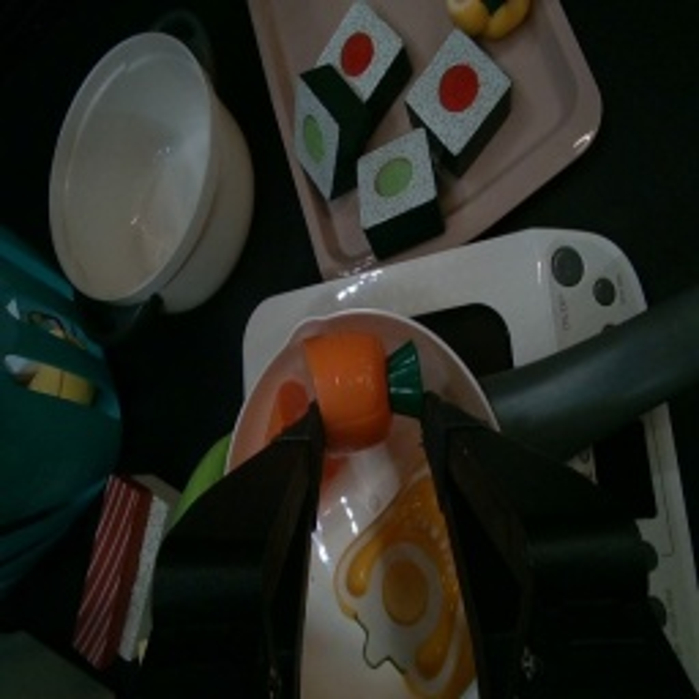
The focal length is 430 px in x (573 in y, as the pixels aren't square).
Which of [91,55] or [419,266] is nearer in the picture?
[419,266]

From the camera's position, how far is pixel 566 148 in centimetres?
20.0

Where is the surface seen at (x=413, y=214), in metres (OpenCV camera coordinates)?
(0.029, -0.048, 0.199)

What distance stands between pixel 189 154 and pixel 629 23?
0.251 metres

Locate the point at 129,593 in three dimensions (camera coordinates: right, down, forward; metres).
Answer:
(-0.122, 0.099, 0.233)

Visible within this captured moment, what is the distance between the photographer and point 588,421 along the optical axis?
0.142 m

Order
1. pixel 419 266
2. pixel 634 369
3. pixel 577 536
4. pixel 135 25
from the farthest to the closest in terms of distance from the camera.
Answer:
1. pixel 135 25
2. pixel 419 266
3. pixel 634 369
4. pixel 577 536

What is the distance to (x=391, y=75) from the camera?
222 millimetres

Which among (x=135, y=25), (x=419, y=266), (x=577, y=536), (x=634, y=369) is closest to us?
(x=577, y=536)

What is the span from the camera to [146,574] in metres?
0.235

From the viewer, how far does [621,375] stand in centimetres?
13.7

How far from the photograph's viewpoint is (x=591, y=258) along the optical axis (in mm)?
177

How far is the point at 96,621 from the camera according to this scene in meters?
0.229

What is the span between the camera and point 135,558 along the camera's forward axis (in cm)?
23.3

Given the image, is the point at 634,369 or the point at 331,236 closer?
the point at 634,369

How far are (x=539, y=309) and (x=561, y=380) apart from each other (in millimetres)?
38

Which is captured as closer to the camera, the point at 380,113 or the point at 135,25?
the point at 380,113

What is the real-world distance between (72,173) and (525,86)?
0.850 feet

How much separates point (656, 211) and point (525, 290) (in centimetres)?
7.3

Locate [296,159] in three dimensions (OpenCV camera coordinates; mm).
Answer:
(-31, -83, 244)

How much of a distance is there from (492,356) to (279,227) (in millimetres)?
137

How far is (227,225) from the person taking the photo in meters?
0.233
